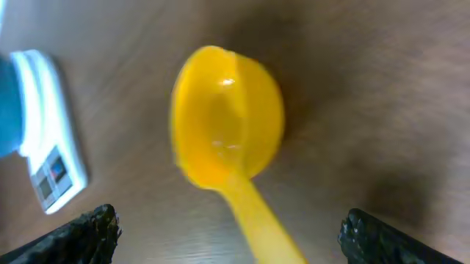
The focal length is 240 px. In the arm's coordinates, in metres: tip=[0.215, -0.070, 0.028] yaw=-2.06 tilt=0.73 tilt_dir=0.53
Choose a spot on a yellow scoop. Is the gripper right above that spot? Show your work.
Yellow scoop: at (228, 112)
Going straight down, the gripper lands at: (279, 192)
Gap right in the picture ≈ -0.025 m
Gap up in the picture ≈ 0.042 m
Picture right, in the arm's axes = (cos(yaw), sin(yaw)) = (cos(-2.06), sin(-2.06)) = (-0.470, -0.883)
Picture up, in the arm's axes = (-sin(yaw), cos(yaw)) = (0.883, -0.470)
Move = gap right · picture right + gap up · picture up = -0.025 · (-0.470, -0.883) + 0.042 · (0.883, -0.470) = (0.049, 0.002) m
New position = tip + move = (0.215, -0.070) + (0.049, 0.002) = (0.264, -0.068) m
Distance to move = √(0.049² + 0.002²) = 0.049 m
Lined up (within 0.02 m)? 0.049 ≥ 0.02, so no
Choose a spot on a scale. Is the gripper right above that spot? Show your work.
Scale: at (48, 147)
Going straight down, the gripper lands at: (279, 192)
Gap right in the picture ≈ -0.315 m
Gap up in the picture ≈ -0.001 m
Picture right, in the arm's axes = (cos(yaw), sin(yaw)) = (cos(-2.06), sin(-2.06)) = (-0.470, -0.883)
Picture up, in the arm's axes = (-sin(yaw), cos(yaw)) = (0.883, -0.470)
Move = gap right · picture right + gap up · picture up = -0.315 · (-0.470, -0.883) + (-0.001) · (0.883, -0.470) = (0.147, 0.279) m
New position = tip + move = (0.215, -0.070) + (0.147, 0.279) = (0.362, 0.209) m
Distance to move = √(0.147² + 0.279²) = 0.315 m
Lined up (within 0.02 m)? 0.315 ≥ 0.02, so no
